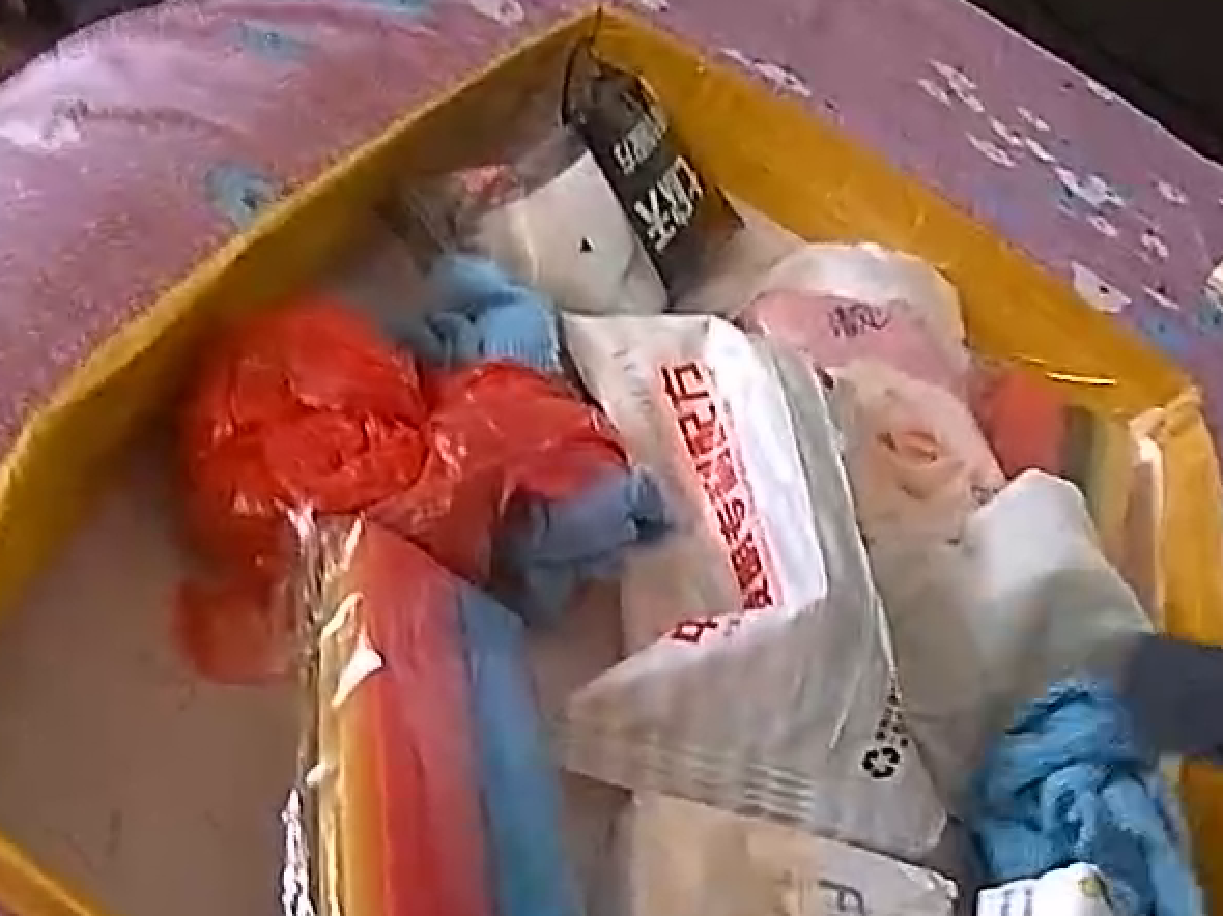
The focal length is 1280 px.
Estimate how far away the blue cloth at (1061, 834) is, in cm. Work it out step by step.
Actual size ≈ 3.8 cm
Opposite edges: (984, 858), (1172, 801)
Size in the image = √((1172 − 984)² + (858 − 801)²) = 196 px
Distance from the camera = focal length × actual size ÷ size in the image = 1280 × 3.8 ÷ 196 = 24.8 cm
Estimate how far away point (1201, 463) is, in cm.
35.6
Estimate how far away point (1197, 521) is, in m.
0.340
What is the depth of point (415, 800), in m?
0.166
